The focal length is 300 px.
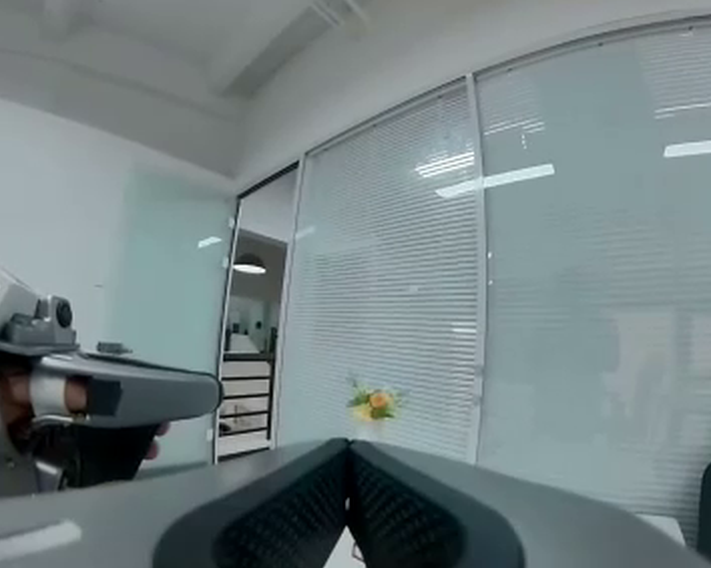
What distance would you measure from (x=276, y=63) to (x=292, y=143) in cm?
108.4

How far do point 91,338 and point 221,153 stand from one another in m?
1.833

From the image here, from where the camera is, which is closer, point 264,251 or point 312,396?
point 312,396

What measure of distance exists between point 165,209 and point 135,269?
0.522 meters

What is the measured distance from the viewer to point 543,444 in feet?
2.429

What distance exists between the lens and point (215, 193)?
238.1cm

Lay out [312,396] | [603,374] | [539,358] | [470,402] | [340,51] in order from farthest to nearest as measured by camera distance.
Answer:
[340,51] → [312,396] → [470,402] → [539,358] → [603,374]

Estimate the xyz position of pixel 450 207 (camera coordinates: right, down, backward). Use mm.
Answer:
(364, -292, -1117)

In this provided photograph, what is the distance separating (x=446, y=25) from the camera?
1276mm

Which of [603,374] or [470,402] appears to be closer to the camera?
[603,374]

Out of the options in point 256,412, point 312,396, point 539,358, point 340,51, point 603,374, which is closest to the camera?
point 603,374

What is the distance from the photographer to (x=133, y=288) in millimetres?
1854

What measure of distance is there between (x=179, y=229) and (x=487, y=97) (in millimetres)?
2199

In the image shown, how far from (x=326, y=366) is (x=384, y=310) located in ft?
1.333

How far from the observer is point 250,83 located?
251.0 centimetres

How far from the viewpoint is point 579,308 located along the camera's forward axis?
2.487 feet

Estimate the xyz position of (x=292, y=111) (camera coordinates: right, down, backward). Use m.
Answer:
(-0.470, -1.305, -2.090)

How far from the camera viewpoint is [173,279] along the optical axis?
2072 mm

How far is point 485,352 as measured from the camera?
0.922 m

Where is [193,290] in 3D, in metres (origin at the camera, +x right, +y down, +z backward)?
(-1.252, 0.042, -2.177)

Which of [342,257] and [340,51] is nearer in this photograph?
[342,257]

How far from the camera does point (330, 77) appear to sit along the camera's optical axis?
1.858 m

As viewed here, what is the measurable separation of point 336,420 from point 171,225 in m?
1.887
